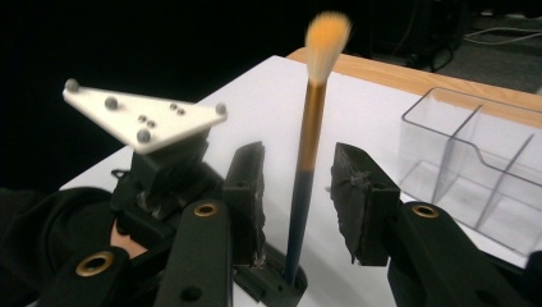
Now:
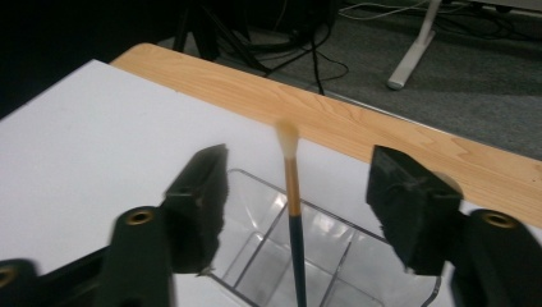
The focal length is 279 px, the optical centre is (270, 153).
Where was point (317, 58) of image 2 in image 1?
hidden
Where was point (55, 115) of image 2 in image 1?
[253, 87]
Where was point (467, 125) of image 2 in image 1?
out of view
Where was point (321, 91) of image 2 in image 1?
hidden
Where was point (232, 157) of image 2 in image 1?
[395, 116]
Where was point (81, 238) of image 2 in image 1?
[285, 154]
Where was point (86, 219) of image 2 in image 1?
[287, 145]
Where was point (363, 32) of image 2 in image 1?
[493, 57]
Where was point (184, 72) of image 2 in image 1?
[342, 65]
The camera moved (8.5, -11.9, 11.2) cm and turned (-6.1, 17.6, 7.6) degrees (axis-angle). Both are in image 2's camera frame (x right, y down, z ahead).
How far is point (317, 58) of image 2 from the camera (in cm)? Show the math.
Match in image 1: hidden, so can't triangulate
Depth by eye ≈ 147.2 cm
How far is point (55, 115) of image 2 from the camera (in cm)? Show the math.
Match in image 1: (253, 87)
Lens distortion: small
With the camera's turn undone = (253, 87) rotated by (6.1, -17.6, -7.6) degrees = (148, 57)
Disparity in x = 148 - 55 = 93 px
Pixels from centre = 148 - 270 = -122 px
Depth = (focal length · move right - pixels from centre · move ahead) / disparity = (279 · 8.5 - (-122) · 11.2) / 93 = (2371.5 - (-1366.4)) / 93 = 3737.9 / 93 = 40.2 cm
